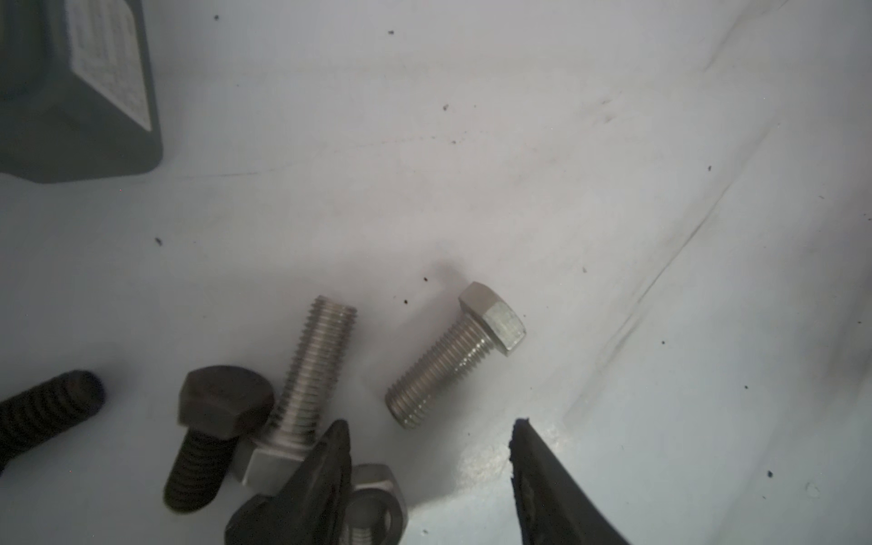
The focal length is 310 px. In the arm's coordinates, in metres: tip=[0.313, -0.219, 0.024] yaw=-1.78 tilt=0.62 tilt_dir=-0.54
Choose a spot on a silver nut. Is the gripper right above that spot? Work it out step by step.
Silver nut: at (373, 500)
Spot straight below the gripper: (417, 420)
Gap right in the image ≈ -0.016 m
Gap up in the image ≈ -0.018 m
Image right, in the arm's axes = (cos(yaw), sin(yaw)) = (cos(-1.78), sin(-1.78)) = (-0.208, -0.978)
Image up, in the arm's axes = (-sin(yaw), cos(yaw)) = (0.978, -0.208)
Move = gap right × image right + gap up × image up = -0.016 × (-0.208, -0.978) + (-0.018) × (0.978, -0.208) = (-0.014, 0.019) m
Target = tip + move = (0.313, -0.219) + (-0.014, 0.019) = (0.299, -0.200) m
Distance to move = √((-0.014)² + 0.019²) = 0.024 m
Lined up (within 0.02 m)? 0.024 ≥ 0.02, so no
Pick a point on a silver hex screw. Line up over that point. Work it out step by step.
Silver hex screw: at (455, 353)
Spot straight below the gripper: (417, 420)
Gap right in the image ≈ 0.009 m
Gap up in the image ≈ 0.024 m
Image right, in the arm's axes = (cos(yaw), sin(yaw)) = (cos(-1.78), sin(-1.78)) = (-0.208, -0.978)
Image up, in the arm's axes = (-sin(yaw), cos(yaw)) = (0.978, -0.208)
Move = gap right × image right + gap up × image up = 0.009 × (-0.208, -0.978) + 0.024 × (0.978, -0.208) = (0.022, -0.014) m
Target = tip + move = (0.313, -0.219) + (0.022, -0.014) = (0.335, -0.233) m
Distance to move = √(0.022² + (-0.014)²) = 0.026 m
Lined up to begin with (within 0.02 m)? 0.026 ≥ 0.02, so no
